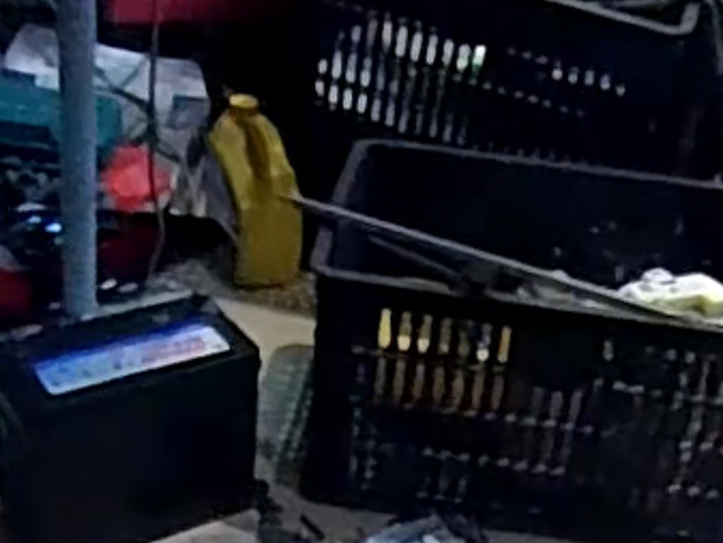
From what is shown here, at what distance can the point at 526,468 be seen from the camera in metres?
1.31

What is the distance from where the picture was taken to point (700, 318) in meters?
1.27

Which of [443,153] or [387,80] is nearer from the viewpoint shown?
[443,153]

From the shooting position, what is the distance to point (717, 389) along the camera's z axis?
48.86 inches

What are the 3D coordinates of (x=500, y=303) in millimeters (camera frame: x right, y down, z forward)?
(140, 32, 1243)

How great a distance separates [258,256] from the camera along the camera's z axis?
177.1cm

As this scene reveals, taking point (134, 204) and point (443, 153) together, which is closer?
point (443, 153)

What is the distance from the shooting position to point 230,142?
5.863ft

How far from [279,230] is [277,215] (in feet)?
0.07

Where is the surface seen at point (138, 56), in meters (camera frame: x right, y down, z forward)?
(-0.360, -0.346, 2.035)

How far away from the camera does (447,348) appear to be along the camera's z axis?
1.27 meters

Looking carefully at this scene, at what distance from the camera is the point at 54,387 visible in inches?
46.20

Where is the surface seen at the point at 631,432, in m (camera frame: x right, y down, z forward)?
(0.278, 0.165, 1.270)

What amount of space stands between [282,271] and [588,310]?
2.099 feet

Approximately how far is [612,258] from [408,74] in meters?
0.39

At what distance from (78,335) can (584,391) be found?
69.1 centimetres

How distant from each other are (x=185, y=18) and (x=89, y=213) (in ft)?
2.35

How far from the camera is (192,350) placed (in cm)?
126.0

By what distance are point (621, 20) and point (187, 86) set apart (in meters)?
0.81

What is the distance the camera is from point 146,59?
2034 millimetres
